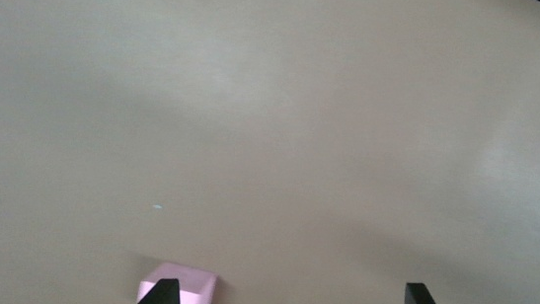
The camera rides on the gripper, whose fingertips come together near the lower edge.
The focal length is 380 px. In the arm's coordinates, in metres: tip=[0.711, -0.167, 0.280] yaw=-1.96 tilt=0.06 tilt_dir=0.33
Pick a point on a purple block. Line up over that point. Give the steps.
Purple block: at (198, 281)
Spot straight below the gripper: (318, 198)
Offset right in the picture: about -0.140 m
Offset up in the picture: about -0.092 m
Picture right, in the arm's axes = (cos(yaw), sin(yaw)) = (cos(-1.96), sin(-1.96)) = (-0.379, -0.925)
Picture up, in the arm's axes = (-sin(yaw), cos(yaw)) = (0.925, -0.379)
Move = offset right * picture right + offset up * picture up = -0.140 * (-0.379, -0.925) + (-0.092) * (0.925, -0.379) = (-0.032, 0.164) m
Target = tip + move = (0.711, -0.167) + (-0.032, 0.164) = (0.679, -0.003) m
Distance to move = sqrt((-0.032)^2 + 0.164^2) = 0.167 m
Lined up before the move (within 0.02 m)? 0.167 >= 0.02, so no
